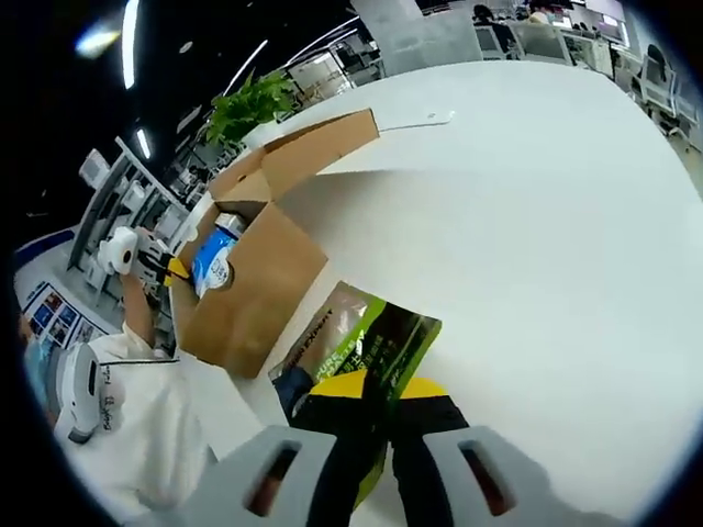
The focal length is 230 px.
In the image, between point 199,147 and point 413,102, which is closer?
point 413,102

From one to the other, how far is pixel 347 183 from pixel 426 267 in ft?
0.640

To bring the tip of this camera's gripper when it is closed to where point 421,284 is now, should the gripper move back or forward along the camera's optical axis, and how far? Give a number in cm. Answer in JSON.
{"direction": "forward", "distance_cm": 4.9}

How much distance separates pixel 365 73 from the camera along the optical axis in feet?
11.824

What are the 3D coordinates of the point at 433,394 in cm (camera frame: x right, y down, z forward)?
(2.5, 5.0, 7.9)

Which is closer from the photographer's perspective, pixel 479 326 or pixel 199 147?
pixel 479 326

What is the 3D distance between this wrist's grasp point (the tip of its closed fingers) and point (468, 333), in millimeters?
57

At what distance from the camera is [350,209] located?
0.276m

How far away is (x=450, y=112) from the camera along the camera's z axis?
318 mm

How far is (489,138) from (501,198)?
0.397 feet

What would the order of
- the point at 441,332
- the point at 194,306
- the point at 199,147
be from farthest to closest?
1. the point at 199,147
2. the point at 194,306
3. the point at 441,332

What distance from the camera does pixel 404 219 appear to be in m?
0.224

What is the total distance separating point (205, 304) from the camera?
0.148 m

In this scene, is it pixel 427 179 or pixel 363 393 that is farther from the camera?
pixel 427 179

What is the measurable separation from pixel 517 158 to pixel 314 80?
19.241 ft

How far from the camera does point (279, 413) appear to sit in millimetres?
166

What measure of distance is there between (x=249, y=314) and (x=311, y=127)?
0.283m

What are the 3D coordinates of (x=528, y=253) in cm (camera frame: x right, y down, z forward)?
(12.0, -1.1, 14.6)

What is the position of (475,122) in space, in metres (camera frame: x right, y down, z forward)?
(0.157, -0.219, 0.272)

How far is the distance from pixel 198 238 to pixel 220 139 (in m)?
0.578

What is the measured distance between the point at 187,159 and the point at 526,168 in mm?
6105

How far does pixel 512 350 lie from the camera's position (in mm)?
119

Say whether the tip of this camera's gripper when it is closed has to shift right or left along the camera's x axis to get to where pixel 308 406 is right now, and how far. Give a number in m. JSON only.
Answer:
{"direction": "left", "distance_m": 0.034}

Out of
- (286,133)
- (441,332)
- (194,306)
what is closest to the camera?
(441,332)

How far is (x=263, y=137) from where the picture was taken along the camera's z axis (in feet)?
2.221

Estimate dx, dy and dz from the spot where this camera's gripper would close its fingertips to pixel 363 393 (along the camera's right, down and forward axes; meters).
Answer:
(-0.014, -0.004, -0.044)

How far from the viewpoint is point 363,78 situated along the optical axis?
12.104 ft
